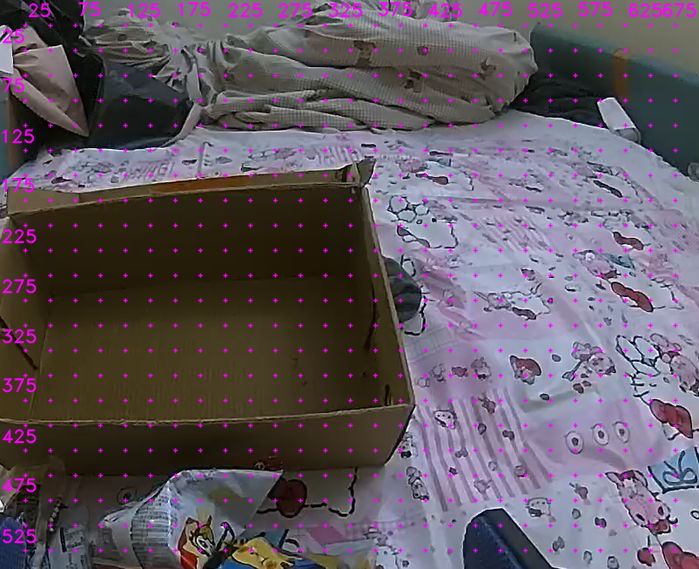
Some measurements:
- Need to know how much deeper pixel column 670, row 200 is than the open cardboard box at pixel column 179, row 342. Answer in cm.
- 42.3 centimeters
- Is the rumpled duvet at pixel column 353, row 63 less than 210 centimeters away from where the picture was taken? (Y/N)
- Y
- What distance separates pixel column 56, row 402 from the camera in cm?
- 36.4 centimeters
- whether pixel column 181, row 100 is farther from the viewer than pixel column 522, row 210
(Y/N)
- Y
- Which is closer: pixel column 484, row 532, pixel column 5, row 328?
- pixel column 484, row 532
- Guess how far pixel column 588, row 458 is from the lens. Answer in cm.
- 35.0 centimeters
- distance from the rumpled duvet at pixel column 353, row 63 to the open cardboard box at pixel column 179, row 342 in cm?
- 86.3 centimeters
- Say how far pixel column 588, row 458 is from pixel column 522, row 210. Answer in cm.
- 44.0 centimeters
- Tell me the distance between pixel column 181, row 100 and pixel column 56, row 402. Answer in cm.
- 90.4 centimeters
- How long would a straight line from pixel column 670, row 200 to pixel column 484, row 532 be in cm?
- 94.1 centimeters
